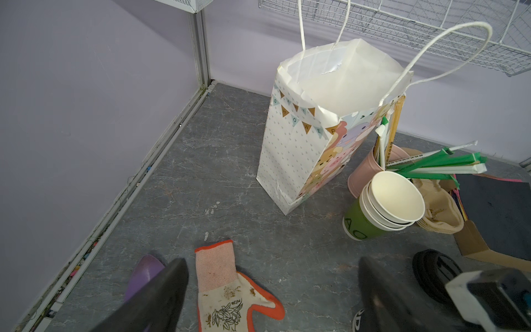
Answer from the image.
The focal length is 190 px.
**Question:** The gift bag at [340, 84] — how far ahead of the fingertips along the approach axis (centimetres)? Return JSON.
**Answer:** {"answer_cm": 37.1}

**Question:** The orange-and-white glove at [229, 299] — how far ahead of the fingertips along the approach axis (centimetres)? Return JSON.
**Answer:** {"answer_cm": 11.4}

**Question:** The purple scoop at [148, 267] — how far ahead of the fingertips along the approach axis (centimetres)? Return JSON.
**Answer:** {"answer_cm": 14.3}

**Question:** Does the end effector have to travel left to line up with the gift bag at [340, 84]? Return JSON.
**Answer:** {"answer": false}

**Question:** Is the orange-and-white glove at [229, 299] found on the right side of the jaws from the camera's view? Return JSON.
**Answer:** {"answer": false}

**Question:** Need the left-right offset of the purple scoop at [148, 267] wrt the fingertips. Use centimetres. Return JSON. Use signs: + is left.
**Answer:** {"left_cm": 20.1}

